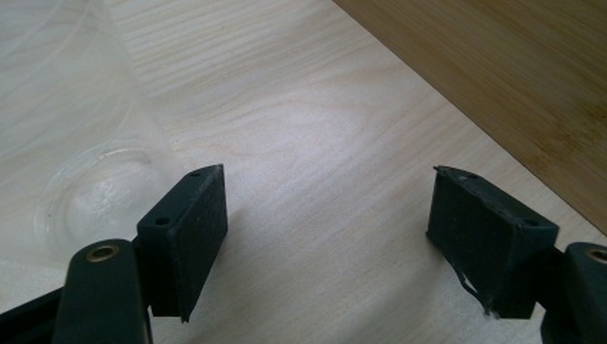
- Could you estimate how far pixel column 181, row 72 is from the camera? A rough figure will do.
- Close to 6 inches.
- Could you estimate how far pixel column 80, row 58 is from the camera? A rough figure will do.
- Close to 6 inches.
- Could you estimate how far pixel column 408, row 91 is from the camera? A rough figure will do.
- Close to 5 inches.
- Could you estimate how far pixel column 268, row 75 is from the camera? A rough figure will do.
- Close to 6 inches.
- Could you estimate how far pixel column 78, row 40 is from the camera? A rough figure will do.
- Close to 6 inches.
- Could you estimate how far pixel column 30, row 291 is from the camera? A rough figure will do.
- Close to 4 inches.
